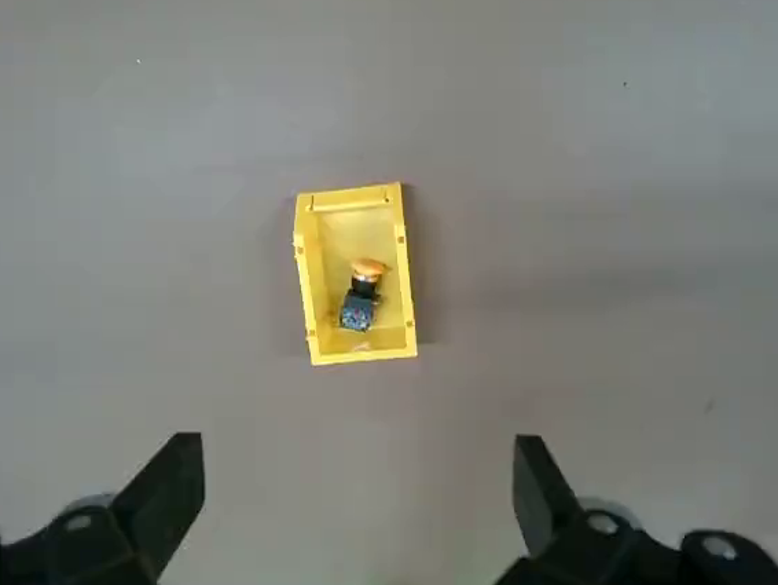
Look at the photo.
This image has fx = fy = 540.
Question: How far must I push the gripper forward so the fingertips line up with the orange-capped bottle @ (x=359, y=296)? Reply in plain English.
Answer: The forward offset of the orange-capped bottle @ (x=359, y=296) from the gripper's fingertips along the tool axis is 43.6 cm.

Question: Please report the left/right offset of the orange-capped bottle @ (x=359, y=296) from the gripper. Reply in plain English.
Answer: The arm's lateral step to align the jaws with the orange-capped bottle @ (x=359, y=296) is 3.3 cm to the left.

